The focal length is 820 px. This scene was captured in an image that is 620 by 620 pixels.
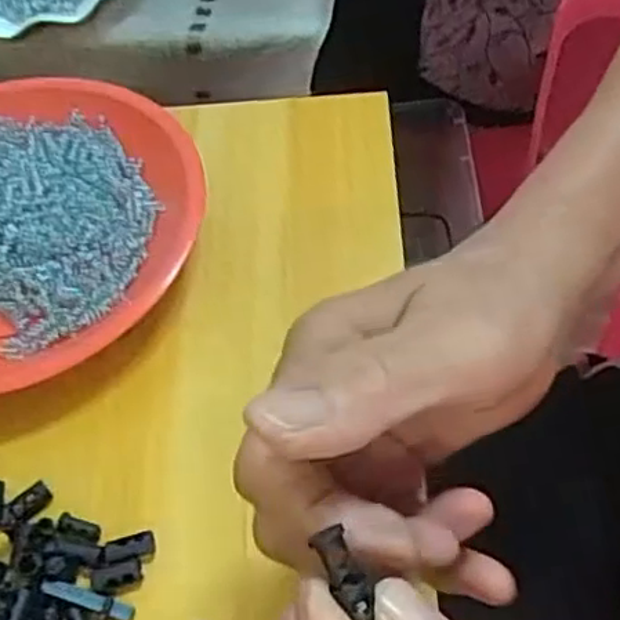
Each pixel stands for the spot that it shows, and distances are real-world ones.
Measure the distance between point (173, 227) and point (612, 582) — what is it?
31.3cm

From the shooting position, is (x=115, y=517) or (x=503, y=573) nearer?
(x=503, y=573)

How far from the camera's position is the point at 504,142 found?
0.74 meters

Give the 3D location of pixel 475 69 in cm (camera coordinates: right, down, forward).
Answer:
(13.5, -19.6, 66.1)

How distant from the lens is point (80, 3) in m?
0.56

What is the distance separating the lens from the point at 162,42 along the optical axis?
1.847 ft

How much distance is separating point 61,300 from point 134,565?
13.5 centimetres

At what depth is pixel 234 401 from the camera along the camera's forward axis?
367mm

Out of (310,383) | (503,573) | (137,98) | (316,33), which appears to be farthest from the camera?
(316,33)

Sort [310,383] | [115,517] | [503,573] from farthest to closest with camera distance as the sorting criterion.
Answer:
[115,517] → [503,573] → [310,383]

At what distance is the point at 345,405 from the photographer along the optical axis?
189mm

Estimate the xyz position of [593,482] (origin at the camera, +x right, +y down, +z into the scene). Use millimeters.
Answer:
(166, 101, 475)

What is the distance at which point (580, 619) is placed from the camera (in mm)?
457

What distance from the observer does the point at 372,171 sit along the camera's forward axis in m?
0.45

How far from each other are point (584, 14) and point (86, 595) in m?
0.49

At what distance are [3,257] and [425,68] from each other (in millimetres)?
407

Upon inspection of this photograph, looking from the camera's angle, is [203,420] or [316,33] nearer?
[203,420]

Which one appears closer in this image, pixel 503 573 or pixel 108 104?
pixel 503 573

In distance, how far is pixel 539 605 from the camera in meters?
0.46

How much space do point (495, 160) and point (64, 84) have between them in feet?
1.40

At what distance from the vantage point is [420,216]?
74.6 centimetres

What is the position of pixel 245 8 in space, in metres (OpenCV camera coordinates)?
(-0.045, -0.210, 0.569)

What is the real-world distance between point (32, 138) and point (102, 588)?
247 mm
